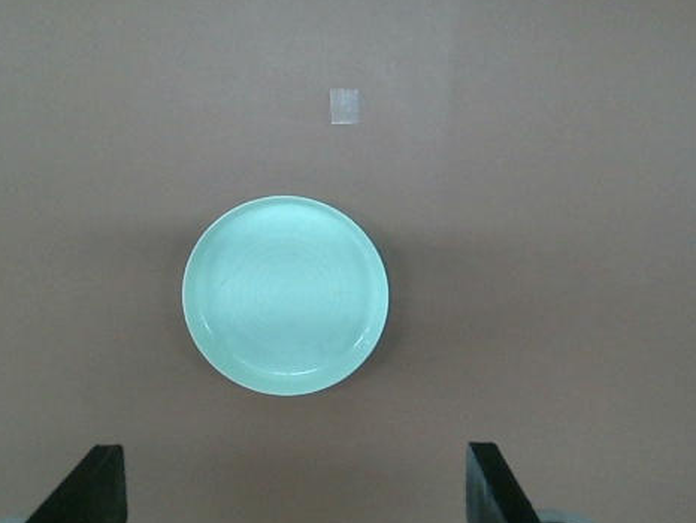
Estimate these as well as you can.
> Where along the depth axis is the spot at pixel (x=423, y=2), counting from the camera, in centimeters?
48.2 centimeters
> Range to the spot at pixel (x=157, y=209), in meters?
0.513 meters
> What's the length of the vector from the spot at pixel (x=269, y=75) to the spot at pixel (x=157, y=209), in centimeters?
15.5 centimeters
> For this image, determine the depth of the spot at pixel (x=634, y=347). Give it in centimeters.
55.4 centimeters
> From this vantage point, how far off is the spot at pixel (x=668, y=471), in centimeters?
58.3 centimeters
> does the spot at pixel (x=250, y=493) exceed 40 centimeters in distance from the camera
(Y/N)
Y
